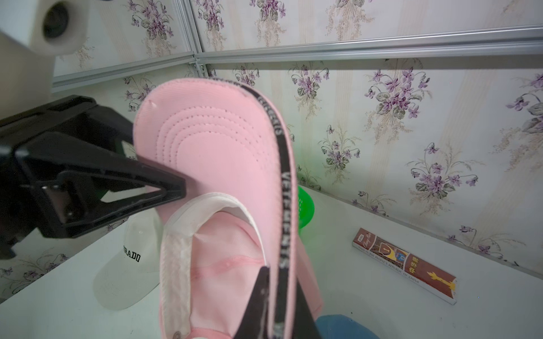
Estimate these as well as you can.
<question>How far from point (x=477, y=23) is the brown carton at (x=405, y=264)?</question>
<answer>0.419 m</answer>
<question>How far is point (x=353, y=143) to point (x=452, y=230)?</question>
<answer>0.299 m</answer>
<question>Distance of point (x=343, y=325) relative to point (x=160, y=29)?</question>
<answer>0.842 m</answer>
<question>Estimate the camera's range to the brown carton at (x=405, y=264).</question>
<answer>0.399 m</answer>
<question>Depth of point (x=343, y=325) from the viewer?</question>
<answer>0.266 m</answer>
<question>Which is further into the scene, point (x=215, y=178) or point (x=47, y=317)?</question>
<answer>Point (x=47, y=317)</answer>
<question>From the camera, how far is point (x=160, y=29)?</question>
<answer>0.607 m</answer>
